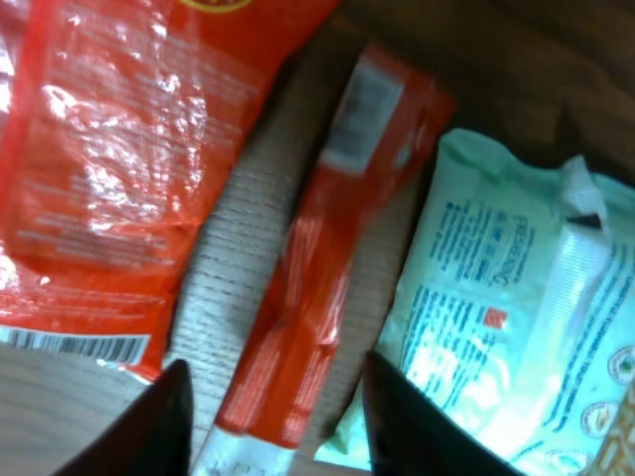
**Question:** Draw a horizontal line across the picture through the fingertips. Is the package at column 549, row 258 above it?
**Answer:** Yes.

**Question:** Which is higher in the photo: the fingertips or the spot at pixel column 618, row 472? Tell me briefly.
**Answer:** In the photo, the fingertips appear higher than the spot at pixel column 618, row 472.

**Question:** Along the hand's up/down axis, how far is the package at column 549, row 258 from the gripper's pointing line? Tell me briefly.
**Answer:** That's 17 mm up, gripper frame.

